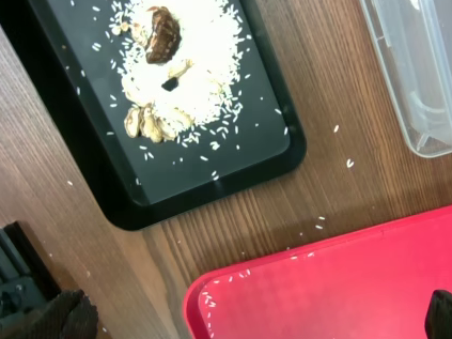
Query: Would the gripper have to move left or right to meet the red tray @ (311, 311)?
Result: Right, judging by the image.
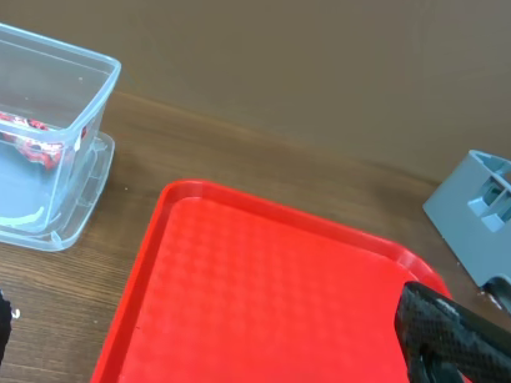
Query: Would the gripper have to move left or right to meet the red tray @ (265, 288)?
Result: Right, judging by the image.
